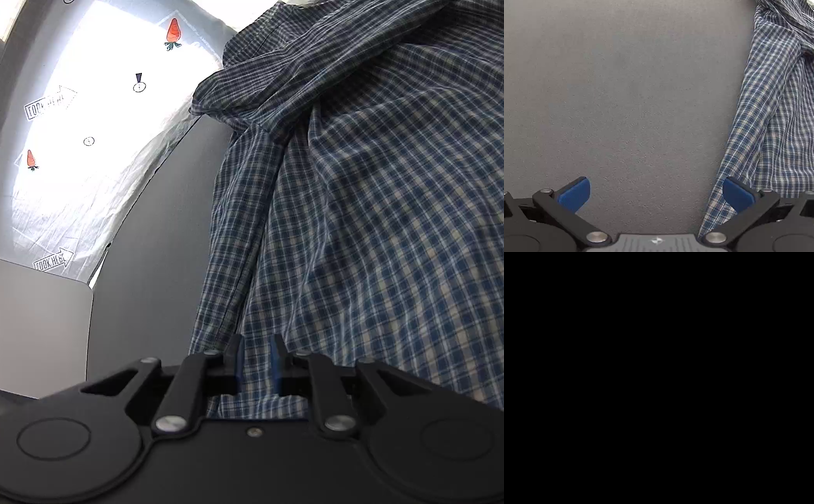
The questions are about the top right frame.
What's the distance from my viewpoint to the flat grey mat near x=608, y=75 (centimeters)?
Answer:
Roughly 23.6cm from the viewpoint.
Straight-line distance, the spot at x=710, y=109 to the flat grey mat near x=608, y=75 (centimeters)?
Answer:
That's roughly 12.9cm.
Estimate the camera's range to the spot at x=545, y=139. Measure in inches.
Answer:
The depth is 7.7in.
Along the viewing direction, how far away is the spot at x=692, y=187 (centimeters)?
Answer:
It's 19.3cm away.
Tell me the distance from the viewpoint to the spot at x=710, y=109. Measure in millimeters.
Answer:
I'd estimate 232mm.
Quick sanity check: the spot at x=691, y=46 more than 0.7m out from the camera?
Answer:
No.
